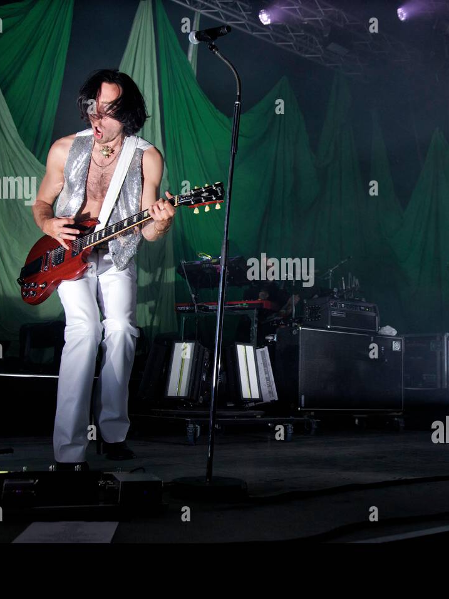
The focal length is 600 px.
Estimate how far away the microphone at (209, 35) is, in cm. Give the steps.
Opposite edges: (188, 39), (230, 31)
Real size parallel to the image plane: about 14.7 cm
Size in the image = sqrt((230 - 188)^2 + (39 - 31)^2) = 43 px
Distance from the camera = focal length * real size / size in the image = 600 * 14.7 / 43 = 205.1 cm
